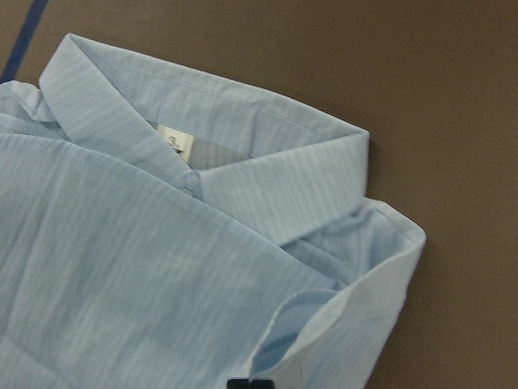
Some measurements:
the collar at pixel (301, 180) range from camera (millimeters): 282
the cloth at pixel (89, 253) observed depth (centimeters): 30.2
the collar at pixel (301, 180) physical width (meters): 0.074
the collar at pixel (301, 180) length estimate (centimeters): 22.0
